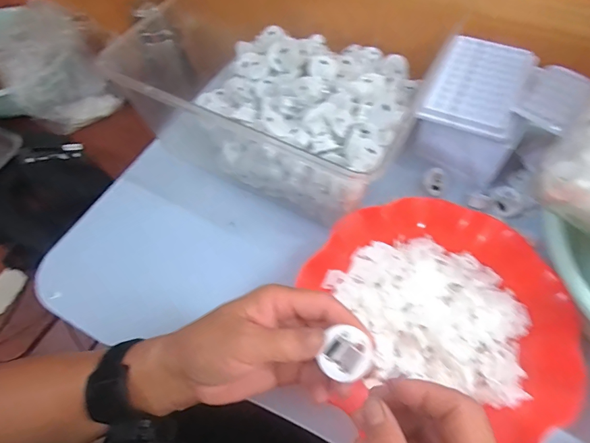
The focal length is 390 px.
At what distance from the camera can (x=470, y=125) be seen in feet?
1.33

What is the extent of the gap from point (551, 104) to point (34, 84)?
79.2cm

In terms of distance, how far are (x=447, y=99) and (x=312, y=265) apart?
0.781ft

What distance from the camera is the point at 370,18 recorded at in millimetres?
625

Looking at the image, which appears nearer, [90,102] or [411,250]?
[411,250]

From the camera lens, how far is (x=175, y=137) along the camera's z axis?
1.662 ft

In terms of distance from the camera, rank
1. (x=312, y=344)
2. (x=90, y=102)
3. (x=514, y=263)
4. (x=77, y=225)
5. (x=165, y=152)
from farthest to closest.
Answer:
(x=90, y=102), (x=165, y=152), (x=77, y=225), (x=514, y=263), (x=312, y=344)

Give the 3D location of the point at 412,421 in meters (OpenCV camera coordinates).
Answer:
(0.070, 0.119, 0.234)

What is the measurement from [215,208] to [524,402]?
37.1 centimetres

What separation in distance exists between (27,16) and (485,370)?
0.89 meters

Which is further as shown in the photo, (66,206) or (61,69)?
(61,69)

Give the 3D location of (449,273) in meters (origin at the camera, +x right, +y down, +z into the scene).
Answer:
(0.147, 0.050, 0.372)

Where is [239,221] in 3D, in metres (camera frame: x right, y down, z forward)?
(-0.068, 0.000, 0.479)

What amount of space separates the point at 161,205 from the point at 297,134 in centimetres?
21.3

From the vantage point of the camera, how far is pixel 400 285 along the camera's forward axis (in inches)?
14.88

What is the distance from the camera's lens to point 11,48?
2.275 feet

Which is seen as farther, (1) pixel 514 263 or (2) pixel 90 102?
(2) pixel 90 102

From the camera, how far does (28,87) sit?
70.2 cm

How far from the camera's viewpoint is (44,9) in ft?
2.30

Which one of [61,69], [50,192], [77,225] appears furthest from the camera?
[61,69]

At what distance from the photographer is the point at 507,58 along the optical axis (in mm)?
442

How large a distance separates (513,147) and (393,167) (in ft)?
0.41

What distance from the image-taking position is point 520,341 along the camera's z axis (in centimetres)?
34.7
